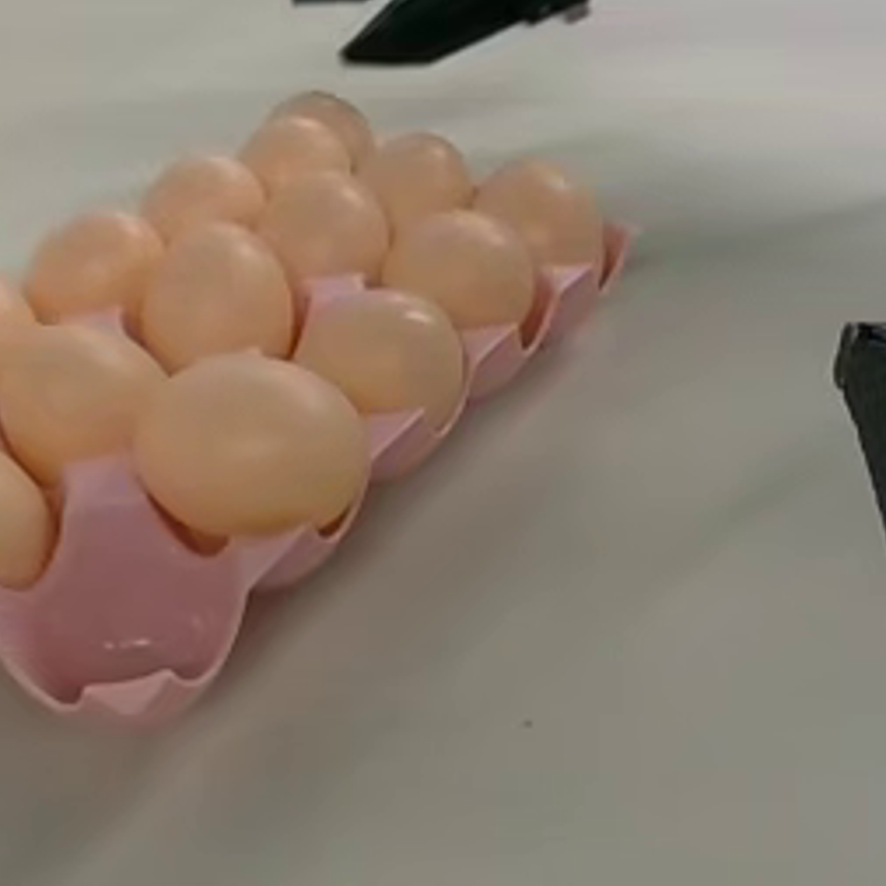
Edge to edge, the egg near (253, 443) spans 1.7 inches.
